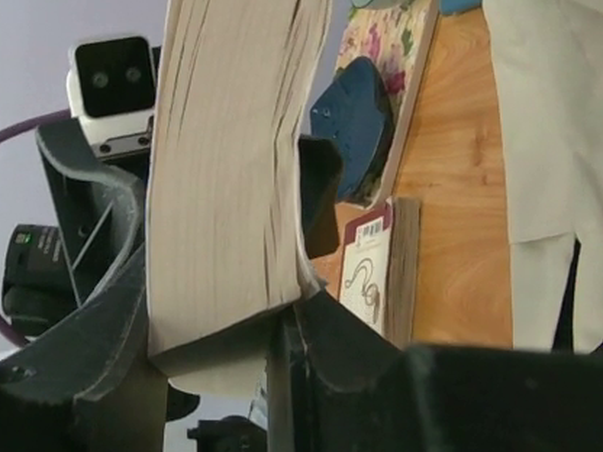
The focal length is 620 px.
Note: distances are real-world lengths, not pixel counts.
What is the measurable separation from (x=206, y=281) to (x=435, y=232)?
1.539 feet

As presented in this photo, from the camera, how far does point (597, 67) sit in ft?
1.205

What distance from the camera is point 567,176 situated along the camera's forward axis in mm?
385

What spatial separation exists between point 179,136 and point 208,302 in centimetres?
2.8

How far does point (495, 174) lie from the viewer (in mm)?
494

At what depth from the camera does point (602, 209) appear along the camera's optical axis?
0.354 meters

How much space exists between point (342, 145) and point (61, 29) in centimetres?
38.4

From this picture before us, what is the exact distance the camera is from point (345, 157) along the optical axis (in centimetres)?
70.1

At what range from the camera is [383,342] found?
0.090 m

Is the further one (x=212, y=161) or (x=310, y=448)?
(x=212, y=161)

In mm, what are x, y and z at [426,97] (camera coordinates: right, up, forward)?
(119, 125, 614)

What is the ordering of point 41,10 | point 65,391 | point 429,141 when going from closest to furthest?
point 65,391, point 429,141, point 41,10

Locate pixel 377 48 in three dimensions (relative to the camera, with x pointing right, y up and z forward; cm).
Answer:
(8.7, 20.9, 73.6)

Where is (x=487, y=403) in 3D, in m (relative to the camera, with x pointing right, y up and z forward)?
(0.010, -0.009, 0.035)

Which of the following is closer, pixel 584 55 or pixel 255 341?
pixel 255 341

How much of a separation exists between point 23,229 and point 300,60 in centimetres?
29.3

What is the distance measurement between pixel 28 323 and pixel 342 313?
291 millimetres

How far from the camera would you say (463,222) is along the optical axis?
0.521 metres

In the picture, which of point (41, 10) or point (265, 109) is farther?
point (41, 10)

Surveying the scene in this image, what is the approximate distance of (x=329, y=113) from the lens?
30.21 inches

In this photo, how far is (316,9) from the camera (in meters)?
0.100

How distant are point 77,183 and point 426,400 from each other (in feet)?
0.822

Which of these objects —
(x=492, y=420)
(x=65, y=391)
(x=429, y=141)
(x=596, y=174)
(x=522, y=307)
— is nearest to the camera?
(x=492, y=420)
